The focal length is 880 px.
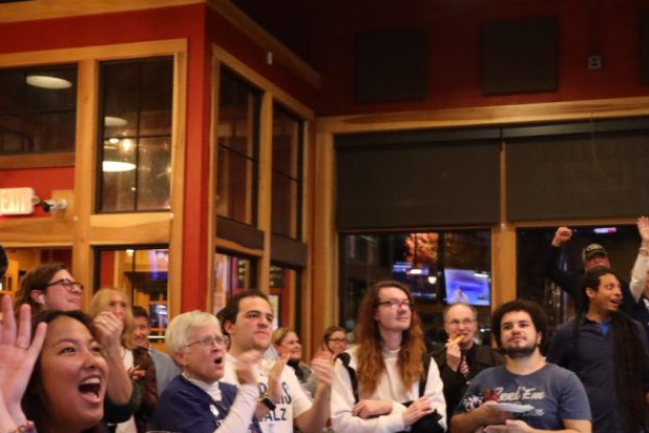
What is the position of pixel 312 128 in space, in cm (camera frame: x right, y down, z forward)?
(-12, -93, 949)

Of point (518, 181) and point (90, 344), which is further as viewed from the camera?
point (518, 181)

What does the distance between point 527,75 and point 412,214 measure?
1.81 m

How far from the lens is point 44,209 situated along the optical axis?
25.3ft

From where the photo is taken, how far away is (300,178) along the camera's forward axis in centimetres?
931

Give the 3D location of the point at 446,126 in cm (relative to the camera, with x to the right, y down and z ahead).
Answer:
(125, -91, 904)

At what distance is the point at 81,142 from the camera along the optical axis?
7.70 metres

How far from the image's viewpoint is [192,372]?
3143 millimetres

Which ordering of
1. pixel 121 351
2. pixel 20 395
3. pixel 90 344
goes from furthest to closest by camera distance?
pixel 121 351, pixel 90 344, pixel 20 395

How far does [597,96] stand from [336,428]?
600 cm

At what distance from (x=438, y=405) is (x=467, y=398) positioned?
0.58 ft

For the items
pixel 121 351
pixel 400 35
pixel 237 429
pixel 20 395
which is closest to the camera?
pixel 20 395

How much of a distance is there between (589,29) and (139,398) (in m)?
6.54

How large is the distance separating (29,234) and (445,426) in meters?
5.00

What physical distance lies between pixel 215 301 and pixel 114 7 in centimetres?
266

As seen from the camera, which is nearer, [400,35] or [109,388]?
[109,388]

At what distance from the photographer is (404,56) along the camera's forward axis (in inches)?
364

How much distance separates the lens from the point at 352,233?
30.9 ft

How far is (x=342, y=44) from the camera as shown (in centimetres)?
952

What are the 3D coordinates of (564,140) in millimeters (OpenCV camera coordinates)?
(2366, -748, 8662)

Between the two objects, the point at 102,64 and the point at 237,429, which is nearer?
the point at 237,429

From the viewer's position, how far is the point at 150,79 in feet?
25.1

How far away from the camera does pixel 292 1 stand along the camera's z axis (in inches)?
381
